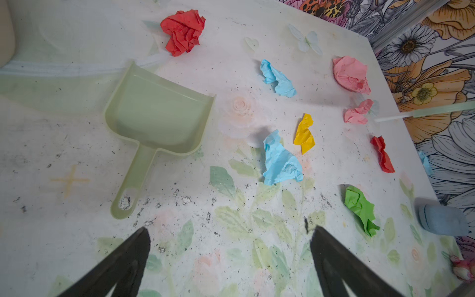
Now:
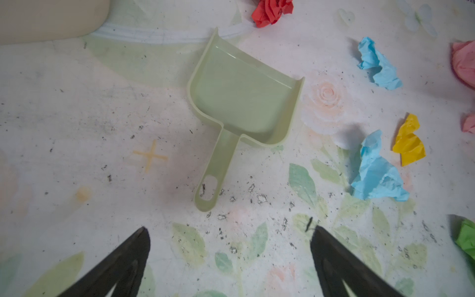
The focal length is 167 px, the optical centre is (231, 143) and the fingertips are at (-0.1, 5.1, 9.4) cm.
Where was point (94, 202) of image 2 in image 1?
[7, 235]
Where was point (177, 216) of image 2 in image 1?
[102, 231]
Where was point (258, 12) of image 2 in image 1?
[171, 44]
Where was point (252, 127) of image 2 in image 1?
[171, 141]
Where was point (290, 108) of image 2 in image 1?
[205, 121]
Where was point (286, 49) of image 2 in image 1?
[202, 72]
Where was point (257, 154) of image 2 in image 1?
[180, 163]
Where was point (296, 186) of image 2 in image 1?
[217, 184]
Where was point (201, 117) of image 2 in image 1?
[119, 139]
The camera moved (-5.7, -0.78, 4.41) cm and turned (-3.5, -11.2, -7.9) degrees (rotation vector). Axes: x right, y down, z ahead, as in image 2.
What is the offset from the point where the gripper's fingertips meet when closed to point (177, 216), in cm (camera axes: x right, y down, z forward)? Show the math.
Same point in image 1: (102, 231)
Lens distortion: small
Without the rotation = (102, 231) rotated by (3.5, 11.2, 7.9) degrees = (142, 195)
Disparity in x = 142 - 177 = -35 px
Pixels from centre = 142 - 231 = -89 px
Depth = (focal length * move right - pixels from centre * move ahead) / disparity = (167 * (-5.7) - (-89) * 4.41) / (-35) = (-951.9 - (-392.49)) / (-35) = -559.41 / (-35) = 16.0 cm
Right of the camera: about -5.2 cm
Down from the camera: about 6.6 cm
Offset = (right, down, depth) - fingertips = (-5.2, 6.6, 16.0) - (-0.1, 5.1, 9.4) = (-5.1, 1.5, 6.6) cm
Between the fingers? no
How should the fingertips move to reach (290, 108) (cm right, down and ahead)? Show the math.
Same point in image 1: (205, 121)
Lens distortion: small
Without the rotation = (205, 121) rotated by (3.5, 11.2, 7.9) degrees = (242, 110)
Disparity in x = 242 - 290 = -48 px
Pixels from centre = 242 - 231 = 11 px
Depth = (focal length * move right - pixels from centre * move ahead) / disparity = (167 * (-5.7) - 11 * 4.41) / (-48) = (-951.9 - 48.51) / (-48) = -1000.41 / (-48) = 20.8 cm
Right of the camera: about 7.4 cm
Down from the camera: about -4.0 cm
Offset = (right, down, depth) - fingertips = (7.4, -4.0, 20.8) - (-0.1, 5.1, 9.4) = (7.5, -9.1, 11.4) cm
Between the fingers? no
